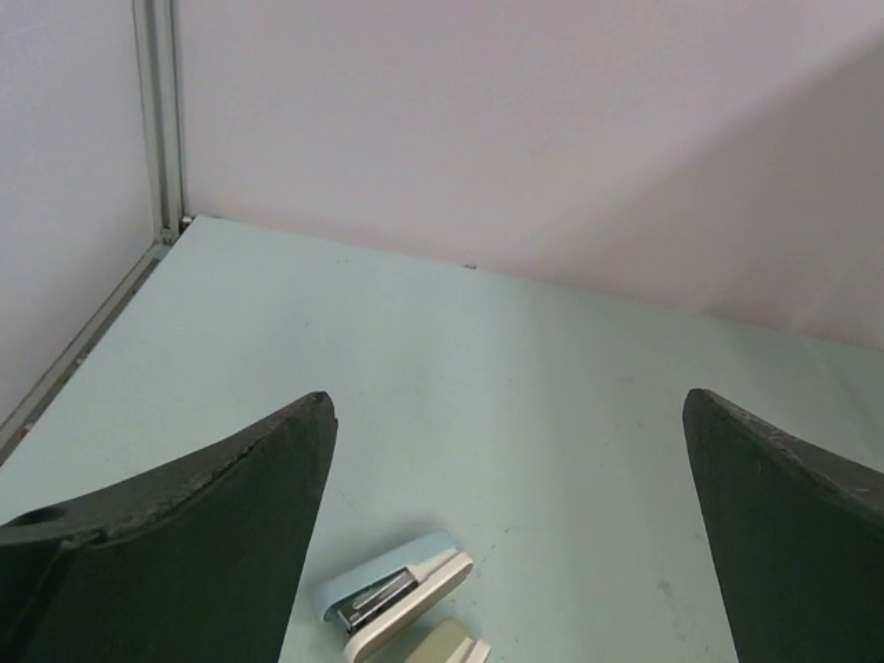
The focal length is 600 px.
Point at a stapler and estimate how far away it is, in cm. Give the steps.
Position in the image: (381, 594)
Edge pixels: (340, 624), (458, 549)
Apparent span = √((458 − 340)² + (624 − 549)²) = 140 px
Physical span ≈ 9.1 cm
Depth = focal length × physical span / apparent span = 600 × 9.1 / 140 = 39.0 cm
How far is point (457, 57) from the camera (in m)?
0.644
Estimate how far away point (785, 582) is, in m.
0.095
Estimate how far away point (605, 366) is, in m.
0.699
